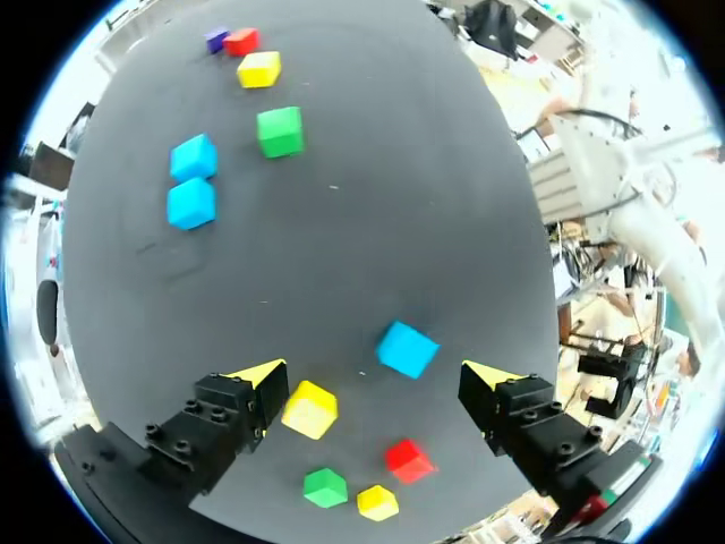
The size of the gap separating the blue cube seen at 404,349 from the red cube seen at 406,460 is 0.080 m.
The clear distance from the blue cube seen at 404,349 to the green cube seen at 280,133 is 0.152 m.
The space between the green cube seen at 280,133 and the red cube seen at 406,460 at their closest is 0.266 m.
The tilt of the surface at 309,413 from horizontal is 2°.
